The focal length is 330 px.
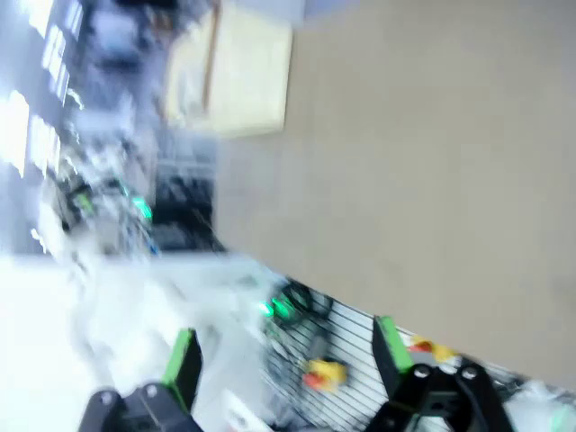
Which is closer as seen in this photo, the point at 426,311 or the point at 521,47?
the point at 521,47

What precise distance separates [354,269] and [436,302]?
0.182m

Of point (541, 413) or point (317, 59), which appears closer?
point (541, 413)

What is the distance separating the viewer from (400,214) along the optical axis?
1.684ft

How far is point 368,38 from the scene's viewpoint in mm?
544

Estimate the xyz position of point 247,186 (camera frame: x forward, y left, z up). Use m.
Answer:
(0.937, 0.127, 0.105)

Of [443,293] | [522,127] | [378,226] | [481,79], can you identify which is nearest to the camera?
[522,127]

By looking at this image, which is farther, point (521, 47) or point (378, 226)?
point (378, 226)

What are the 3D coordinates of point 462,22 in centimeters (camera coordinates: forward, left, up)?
(38.5, -26.5, 31.0)

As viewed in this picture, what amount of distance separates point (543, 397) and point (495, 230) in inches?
12.22

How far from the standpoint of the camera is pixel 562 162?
296mm

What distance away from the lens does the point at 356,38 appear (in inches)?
22.39

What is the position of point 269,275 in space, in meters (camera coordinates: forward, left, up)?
(1.104, 0.075, -0.183)

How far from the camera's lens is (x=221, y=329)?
91.9 centimetres

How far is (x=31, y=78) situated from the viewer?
2377 mm

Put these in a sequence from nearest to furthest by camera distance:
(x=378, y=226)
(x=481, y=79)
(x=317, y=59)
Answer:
(x=481, y=79)
(x=378, y=226)
(x=317, y=59)

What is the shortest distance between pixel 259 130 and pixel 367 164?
0.372 m

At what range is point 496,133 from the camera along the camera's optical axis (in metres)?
0.371

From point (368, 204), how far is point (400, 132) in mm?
141

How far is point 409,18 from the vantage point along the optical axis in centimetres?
46.3

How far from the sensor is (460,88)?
1.339 feet

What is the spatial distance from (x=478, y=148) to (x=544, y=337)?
0.274 m

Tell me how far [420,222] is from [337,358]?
0.513 meters
